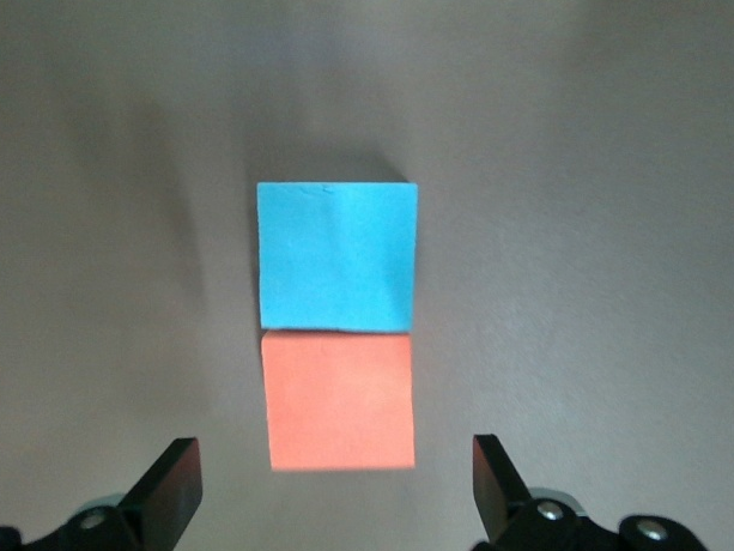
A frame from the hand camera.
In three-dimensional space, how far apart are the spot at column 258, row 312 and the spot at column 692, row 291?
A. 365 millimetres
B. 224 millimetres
B
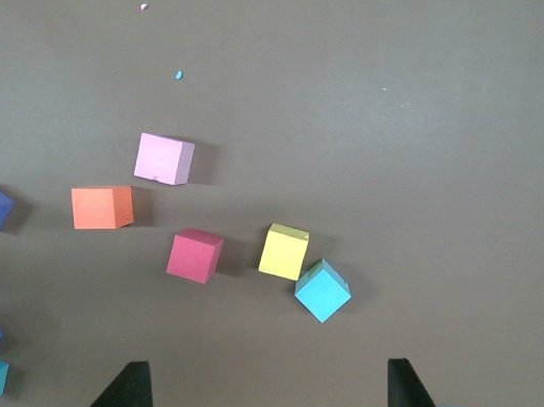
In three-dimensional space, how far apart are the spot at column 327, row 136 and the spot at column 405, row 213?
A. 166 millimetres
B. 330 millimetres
A
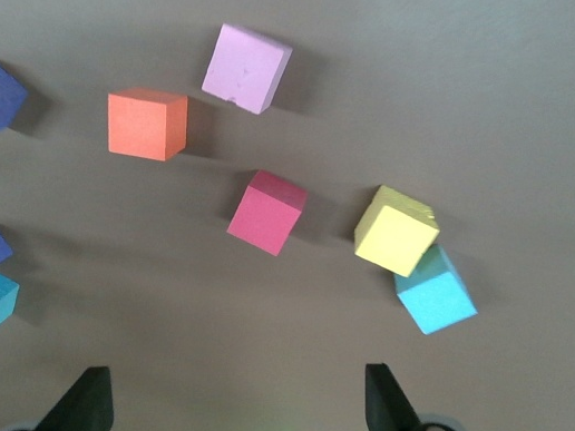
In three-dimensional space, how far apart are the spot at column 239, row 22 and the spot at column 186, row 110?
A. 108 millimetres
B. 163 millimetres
A
